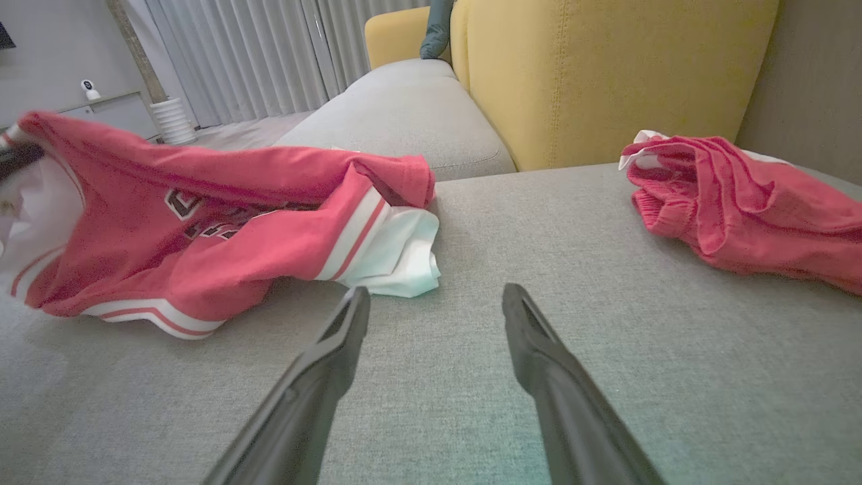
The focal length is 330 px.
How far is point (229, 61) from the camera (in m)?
3.21
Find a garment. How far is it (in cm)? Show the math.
Pixel: (153, 231)
Opposite edges: (204, 337), (226, 151)
Span in the image = sqrt((226 - 204)**2 + (337 - 151)**2) = 187 px
True span ~ 11.9 cm
Distance from the camera = focal length * true span / span in the image = 330 * 11.9 / 187 = 21.0 cm
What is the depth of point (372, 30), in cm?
237.2
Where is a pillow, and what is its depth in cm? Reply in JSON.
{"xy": [435, 42], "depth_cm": 202.9}
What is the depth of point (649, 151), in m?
0.24
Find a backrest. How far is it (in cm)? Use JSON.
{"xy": [582, 71], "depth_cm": 43.3}
